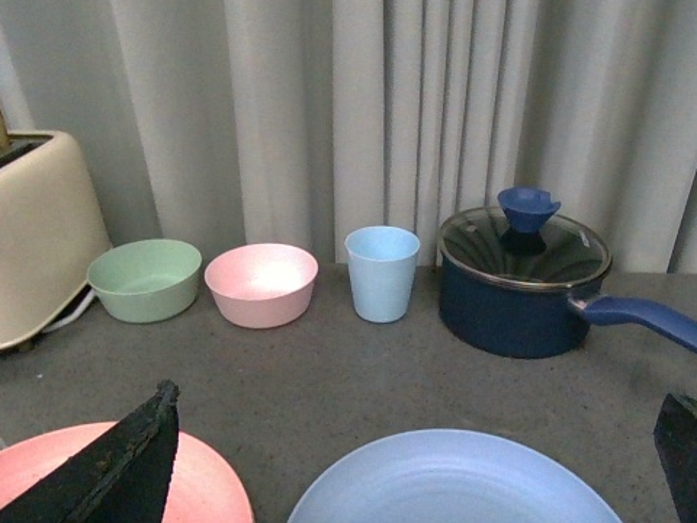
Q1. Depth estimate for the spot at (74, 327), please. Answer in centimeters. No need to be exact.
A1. 60

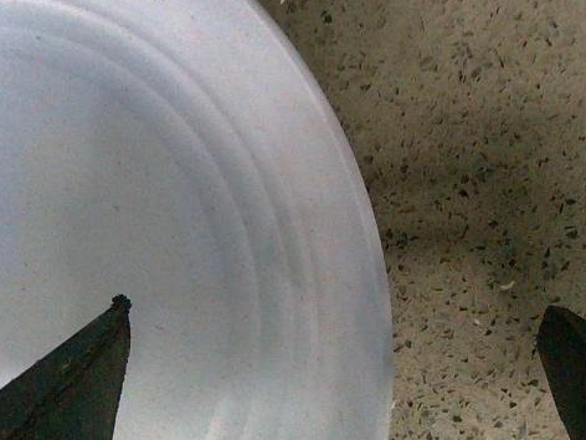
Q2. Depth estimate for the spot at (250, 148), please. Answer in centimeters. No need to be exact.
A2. 12

